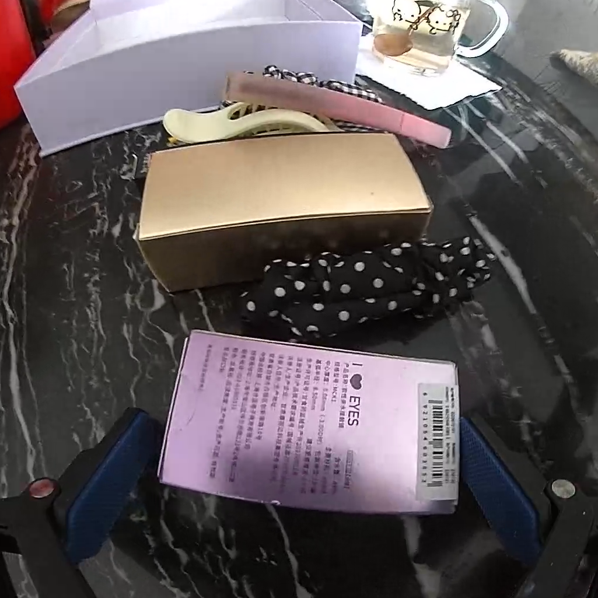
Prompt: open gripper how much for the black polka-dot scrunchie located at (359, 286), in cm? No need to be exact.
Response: About 2 cm.

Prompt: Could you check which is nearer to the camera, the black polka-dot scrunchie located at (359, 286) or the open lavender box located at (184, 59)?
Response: The nearer one is the black polka-dot scrunchie.

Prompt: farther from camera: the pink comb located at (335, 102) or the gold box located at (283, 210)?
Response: The pink comb is further away.

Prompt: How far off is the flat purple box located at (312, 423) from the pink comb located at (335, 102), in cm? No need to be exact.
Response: About 14 cm, straight-line.

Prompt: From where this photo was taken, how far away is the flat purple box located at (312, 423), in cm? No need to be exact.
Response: Depth: 10 cm.

